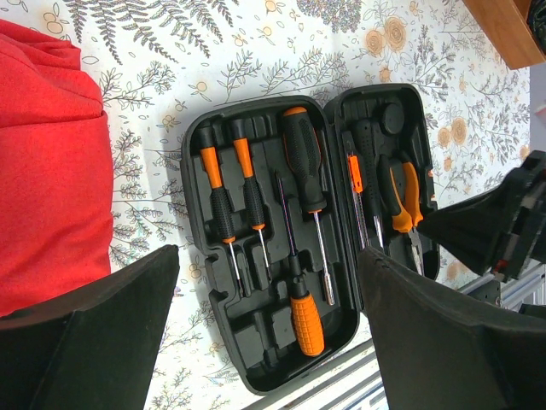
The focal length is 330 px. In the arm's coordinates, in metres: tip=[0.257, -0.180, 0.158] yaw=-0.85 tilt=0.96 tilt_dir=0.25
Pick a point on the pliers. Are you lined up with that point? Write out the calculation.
Pliers: pixel (406, 215)
Where the gripper would land if lowered straight down: (172, 223)
Gap right in the image ≈ 0.262 m
Gap up in the image ≈ -0.001 m
Image right, in the arm's axes = (cos(yaw), sin(yaw)) = (cos(-0.85), sin(-0.85)) = (0.660, -0.751)
Image up, in the arm's axes = (-sin(yaw), cos(yaw)) = (0.751, 0.660)
Move = gap right × image right + gap up × image up = 0.262 × (0.660, -0.751) + (-0.001) × (0.751, 0.660) = (0.172, -0.197) m
Goal = tip + move = (0.257, -0.180) + (0.172, -0.197) = (0.429, -0.377) m
Distance to move = √(0.172² + (-0.197)²) = 0.262 m
Lined up (within 0.02 m)? 0.262 ≥ 0.02, so no
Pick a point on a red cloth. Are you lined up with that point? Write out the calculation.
Red cloth: pixel (55, 157)
Where the gripper would land if lowered straight down: (172, 223)
Gap right in the image ≈ -0.079 m
Gap up in the image ≈ 0.046 m
Image right, in the arm's axes = (cos(yaw), sin(yaw)) = (cos(-0.85), sin(-0.85)) = (0.660, -0.751)
Image up, in the arm's axes = (-sin(yaw), cos(yaw)) = (0.751, 0.660)
Move = gap right × image right + gap up × image up = -0.079 × (0.660, -0.751) + 0.046 × (0.751, 0.660) = (-0.018, 0.090) m
Goal = tip + move = (0.257, -0.180) + (-0.018, 0.090) = (0.239, -0.090) m
Distance to move = √((-0.018)² + 0.090²) = 0.092 m
Lined up (within 0.02 m)? 0.092 ≥ 0.02, so no
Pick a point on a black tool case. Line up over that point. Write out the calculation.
Black tool case: pixel (254, 322)
Where the gripper would land if lowered straight down: (172, 223)
Gap right in the image ≈ 0.066 m
Gap up in the image ≈ -0.090 m
Image right, in the arm's axes = (cos(yaw), sin(yaw)) = (cos(-0.85), sin(-0.85)) = (0.660, -0.751)
Image up, in the arm's axes = (-sin(yaw), cos(yaw)) = (0.751, 0.660)
Move = gap right × image right + gap up × image up = 0.066 × (0.660, -0.751) + (-0.090) × (0.751, 0.660) = (-0.024, -0.109) m
Goal = tip + move = (0.257, -0.180) + (-0.024, -0.109) = (0.233, -0.289) m
Distance to move = √((-0.024)² + (-0.109)²) = 0.112 m
Already lined up (within 0.02 m)? 0.112 ≥ 0.02, so no
